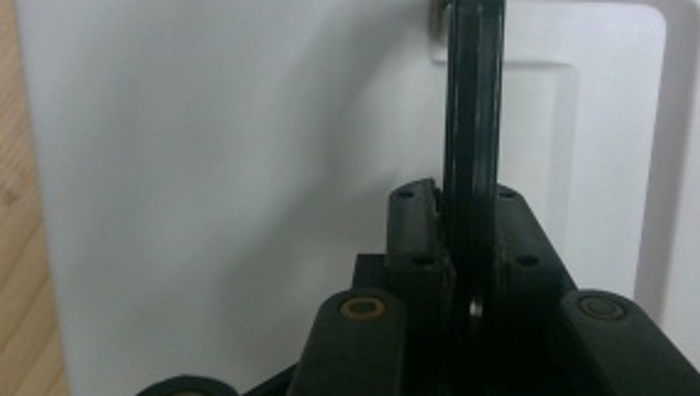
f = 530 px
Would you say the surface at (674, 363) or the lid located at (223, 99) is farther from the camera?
the lid located at (223, 99)

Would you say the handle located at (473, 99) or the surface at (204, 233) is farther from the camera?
the surface at (204, 233)

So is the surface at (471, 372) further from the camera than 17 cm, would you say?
no

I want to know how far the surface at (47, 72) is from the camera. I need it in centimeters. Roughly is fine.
15 cm

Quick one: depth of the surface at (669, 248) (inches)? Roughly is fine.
6 in

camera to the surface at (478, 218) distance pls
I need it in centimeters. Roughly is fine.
8 cm

